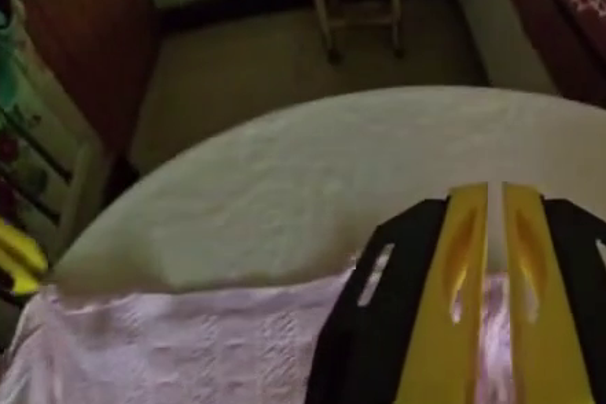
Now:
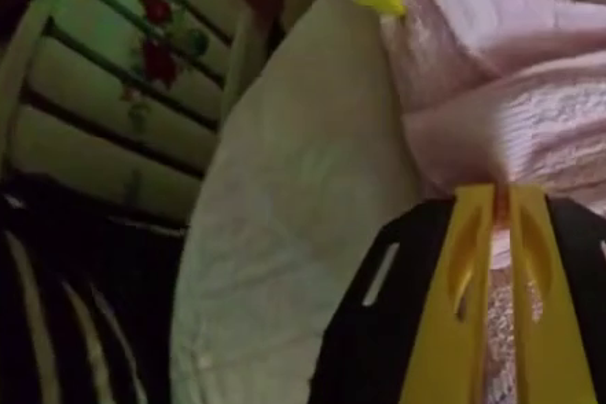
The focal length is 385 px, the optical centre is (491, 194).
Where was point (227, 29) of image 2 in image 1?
[67, 166]
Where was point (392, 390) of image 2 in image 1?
on the gripper
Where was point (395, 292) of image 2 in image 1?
on the gripper
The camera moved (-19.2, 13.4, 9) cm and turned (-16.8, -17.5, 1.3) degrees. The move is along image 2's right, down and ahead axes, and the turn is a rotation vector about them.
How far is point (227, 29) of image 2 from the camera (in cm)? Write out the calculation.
Match in image 1: (67, 166)
Lens distortion: too large to triangulate
Depth: about 75.2 cm
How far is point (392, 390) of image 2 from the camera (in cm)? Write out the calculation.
Match in image 1: it moves with the camera, so can't triangulate
Depth: about 6.2 cm
